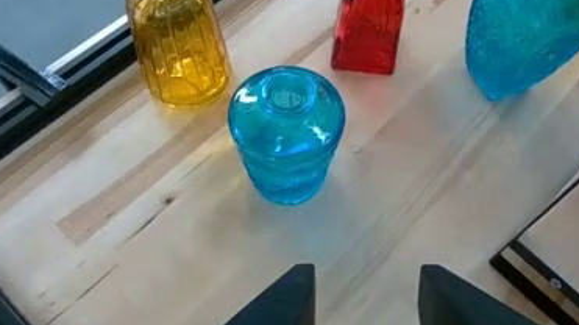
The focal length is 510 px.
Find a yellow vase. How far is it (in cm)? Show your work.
Pixel: (180, 47)
Edges: (133, 37), (214, 14)
Size in the image = sqrt((214 - 133)^2 + (37 - 14)^2) = 84 px
Physical size: about 5.5 cm
Distance = focal length * physical size / size in the image = 510 * 5.5 / 84 = 33.4 cm
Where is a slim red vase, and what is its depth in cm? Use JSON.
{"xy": [372, 5], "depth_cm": 35.7}
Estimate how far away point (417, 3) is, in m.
0.448
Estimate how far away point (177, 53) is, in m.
0.340
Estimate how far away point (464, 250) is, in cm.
35.4
